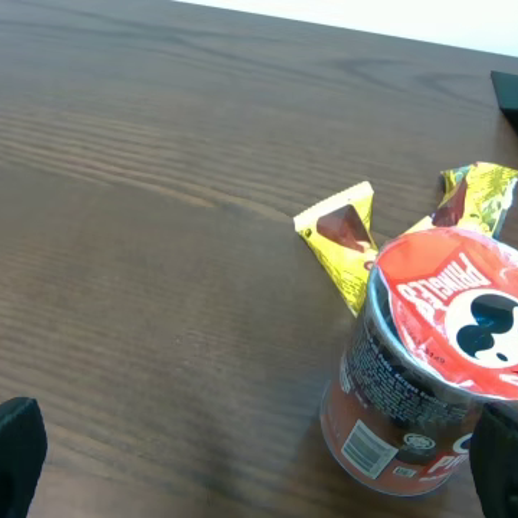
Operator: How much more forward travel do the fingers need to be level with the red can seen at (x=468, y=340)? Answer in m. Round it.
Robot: 0.05 meters
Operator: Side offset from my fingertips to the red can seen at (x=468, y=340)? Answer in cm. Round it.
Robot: Right by 7 centimeters
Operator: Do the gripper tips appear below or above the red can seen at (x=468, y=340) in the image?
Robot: Below
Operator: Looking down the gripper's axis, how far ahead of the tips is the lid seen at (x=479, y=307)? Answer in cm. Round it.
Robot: 6 centimeters
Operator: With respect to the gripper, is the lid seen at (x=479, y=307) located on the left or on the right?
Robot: Right
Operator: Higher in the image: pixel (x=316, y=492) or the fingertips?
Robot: The fingertips
